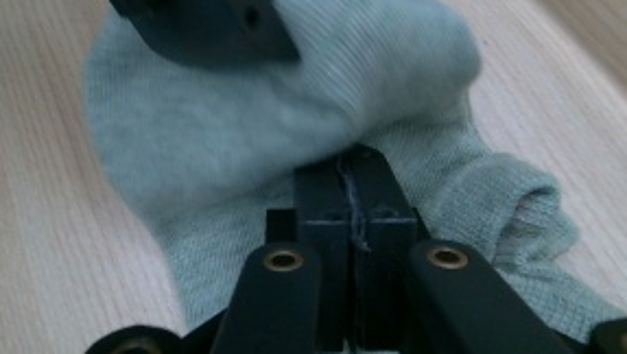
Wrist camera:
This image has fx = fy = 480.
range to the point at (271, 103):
8.0 centimeters
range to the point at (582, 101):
12.1 centimeters
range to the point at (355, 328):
7.0 centimeters
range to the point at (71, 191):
12.1 centimeters
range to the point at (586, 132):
11.8 centimeters
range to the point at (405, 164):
9.8 centimeters
